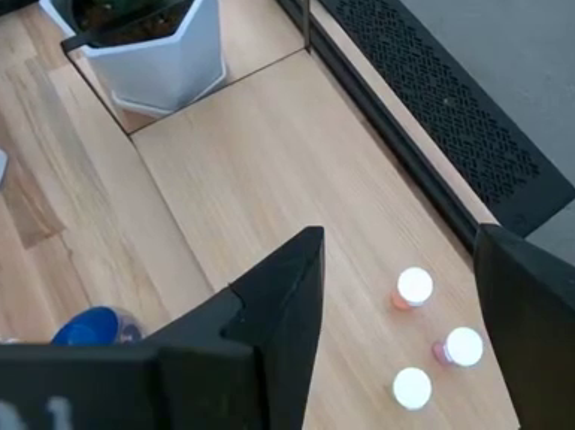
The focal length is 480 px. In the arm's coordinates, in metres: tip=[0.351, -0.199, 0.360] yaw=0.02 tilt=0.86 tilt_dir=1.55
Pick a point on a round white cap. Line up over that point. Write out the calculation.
Round white cap: pixel (411, 384)
Spot straight below the gripper: (350, 374)
Offset right in the picture ≈ 0.041 m
Offset up in the picture ≈ -0.012 m
Picture right, in the arm's axes = (cos(yaw), sin(yaw)) = (cos(0.02), sin(0.02)) = (1.000, 0.020)
Picture up, in the arm's axes = (-sin(yaw), cos(yaw)) = (-0.020, 1.000)
Move = offset right * picture right + offset up * picture up = 0.041 * (1.000, 0.020) + (-0.012) * (-0.020, 1.000) = (0.041, -0.011) m
New position = tip + move = (0.351, -0.199) + (0.041, -0.011) = (0.392, -0.210) m
Length of the move = sqrt(0.041^2 + (-0.011)^2) = 0.042 m
Lined up already (within 0.02 m)? 0.042 >= 0.02, so no
